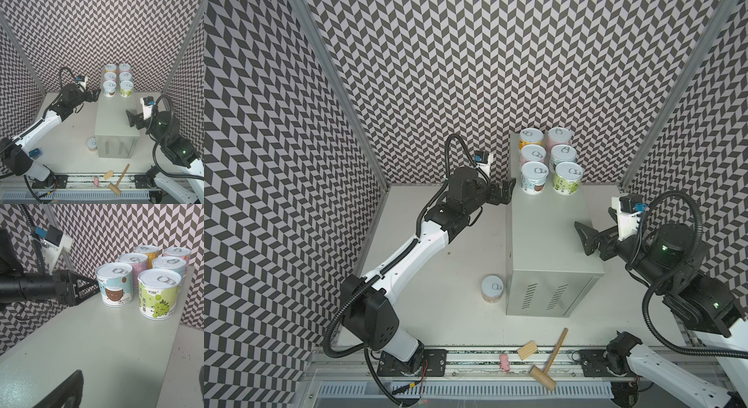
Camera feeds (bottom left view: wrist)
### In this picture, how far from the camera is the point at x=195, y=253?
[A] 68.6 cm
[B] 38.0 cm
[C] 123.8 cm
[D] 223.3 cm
[B]

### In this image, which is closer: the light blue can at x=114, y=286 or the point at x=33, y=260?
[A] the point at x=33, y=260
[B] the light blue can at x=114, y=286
[B]

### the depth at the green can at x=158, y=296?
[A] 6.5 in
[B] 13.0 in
[A]

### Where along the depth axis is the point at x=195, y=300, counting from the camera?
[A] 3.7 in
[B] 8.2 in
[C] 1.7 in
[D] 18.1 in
[D]

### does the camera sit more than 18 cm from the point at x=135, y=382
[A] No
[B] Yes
[A]

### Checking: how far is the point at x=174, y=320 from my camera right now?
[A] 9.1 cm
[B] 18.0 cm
[B]

